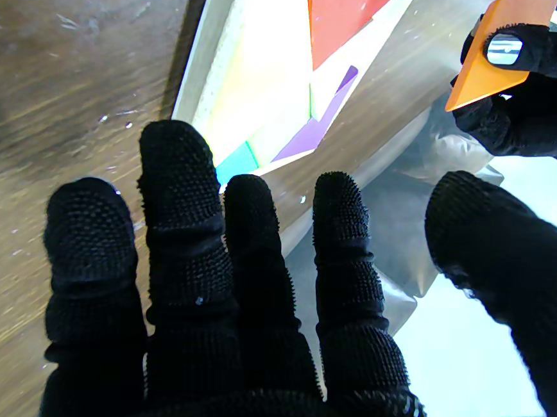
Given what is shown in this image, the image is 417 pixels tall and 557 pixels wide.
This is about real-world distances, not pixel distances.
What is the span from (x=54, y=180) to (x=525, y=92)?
0.882 feet

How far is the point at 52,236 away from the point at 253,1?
10.4 centimetres

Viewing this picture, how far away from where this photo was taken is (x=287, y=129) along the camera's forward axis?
22.7 centimetres

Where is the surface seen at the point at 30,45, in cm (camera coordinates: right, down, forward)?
(-6.3, -4.1, 8.3)

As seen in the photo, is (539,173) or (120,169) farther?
(539,173)

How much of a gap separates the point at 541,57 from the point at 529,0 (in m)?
0.049

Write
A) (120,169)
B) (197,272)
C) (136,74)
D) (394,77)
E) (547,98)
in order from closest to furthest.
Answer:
(197,272)
(136,74)
(120,169)
(547,98)
(394,77)

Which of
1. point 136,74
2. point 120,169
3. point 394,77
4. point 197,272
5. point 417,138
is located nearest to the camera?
point 197,272

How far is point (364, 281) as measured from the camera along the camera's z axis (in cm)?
11.3

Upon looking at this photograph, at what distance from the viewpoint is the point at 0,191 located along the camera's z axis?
0.345 feet

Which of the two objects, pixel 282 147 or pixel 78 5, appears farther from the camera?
pixel 282 147

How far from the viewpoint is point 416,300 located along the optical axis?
550 millimetres

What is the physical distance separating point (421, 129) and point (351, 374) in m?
0.729

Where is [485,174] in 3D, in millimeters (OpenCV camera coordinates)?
(454, -75, 810)

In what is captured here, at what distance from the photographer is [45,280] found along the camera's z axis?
0.518 ft

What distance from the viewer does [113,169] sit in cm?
14.0

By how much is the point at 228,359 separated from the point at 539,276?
0.061 m

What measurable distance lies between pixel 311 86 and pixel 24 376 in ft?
0.832

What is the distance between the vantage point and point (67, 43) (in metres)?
0.090

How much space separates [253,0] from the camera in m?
0.123

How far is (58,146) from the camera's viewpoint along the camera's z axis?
0.111 meters

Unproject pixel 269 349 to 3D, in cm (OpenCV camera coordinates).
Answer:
(-0.3, 4.0, 9.9)

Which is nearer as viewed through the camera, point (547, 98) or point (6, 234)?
point (6, 234)
